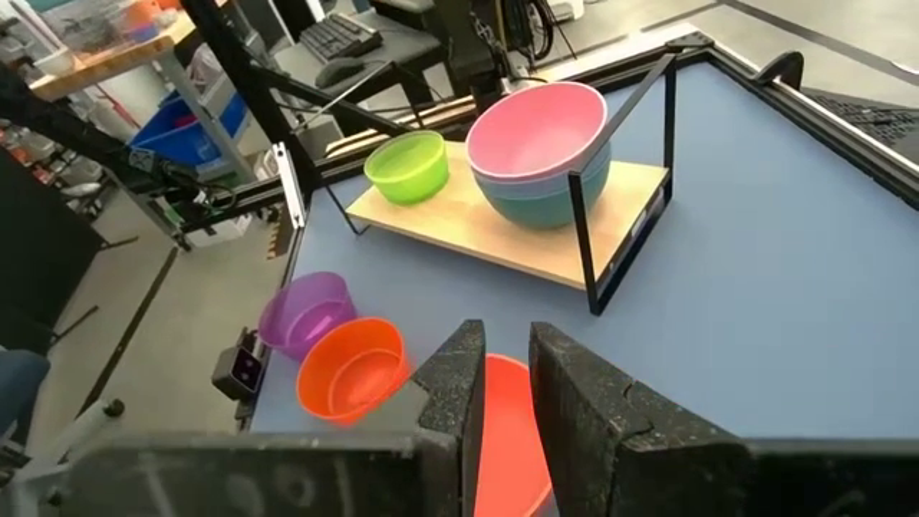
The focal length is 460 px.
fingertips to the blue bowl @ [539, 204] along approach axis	347 millimeters.
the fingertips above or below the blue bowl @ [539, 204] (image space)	Below.
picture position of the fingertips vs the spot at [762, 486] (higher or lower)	Higher.
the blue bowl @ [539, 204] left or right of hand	Right.
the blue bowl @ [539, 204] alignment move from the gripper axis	61 millimeters right / 51 millimeters down.
